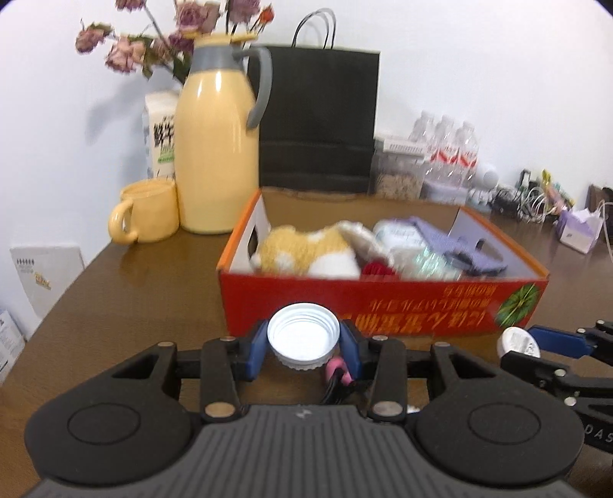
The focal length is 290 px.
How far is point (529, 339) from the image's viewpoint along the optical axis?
0.523 ft

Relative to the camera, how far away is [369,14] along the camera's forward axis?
1.575ft

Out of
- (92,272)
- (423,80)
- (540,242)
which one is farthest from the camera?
(423,80)

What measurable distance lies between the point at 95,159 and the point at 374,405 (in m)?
0.83

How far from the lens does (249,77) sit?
45.9 cm

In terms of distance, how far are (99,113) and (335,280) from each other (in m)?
0.74

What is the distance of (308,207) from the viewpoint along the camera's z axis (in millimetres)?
417

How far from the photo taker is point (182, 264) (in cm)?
34.7

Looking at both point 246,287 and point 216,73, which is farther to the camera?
point 216,73

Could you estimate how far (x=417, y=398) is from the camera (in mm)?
187

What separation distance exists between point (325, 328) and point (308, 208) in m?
0.29

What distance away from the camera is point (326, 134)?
0.52 metres

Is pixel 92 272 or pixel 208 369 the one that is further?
pixel 92 272

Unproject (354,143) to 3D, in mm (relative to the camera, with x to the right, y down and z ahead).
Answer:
(98, -221, 526)

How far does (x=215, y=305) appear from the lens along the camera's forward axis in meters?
0.28

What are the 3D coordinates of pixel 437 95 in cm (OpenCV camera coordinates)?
(33.6, -40.6, 58.3)

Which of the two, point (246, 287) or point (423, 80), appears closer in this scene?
point (246, 287)

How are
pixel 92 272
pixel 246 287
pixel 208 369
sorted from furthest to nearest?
pixel 92 272 → pixel 246 287 → pixel 208 369

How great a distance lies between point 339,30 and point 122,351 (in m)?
0.71

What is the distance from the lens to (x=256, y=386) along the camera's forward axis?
199 millimetres

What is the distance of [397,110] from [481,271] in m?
0.49

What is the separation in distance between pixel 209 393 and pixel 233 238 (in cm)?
20.1

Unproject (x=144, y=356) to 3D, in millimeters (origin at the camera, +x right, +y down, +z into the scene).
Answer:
(-54, 34, 82)
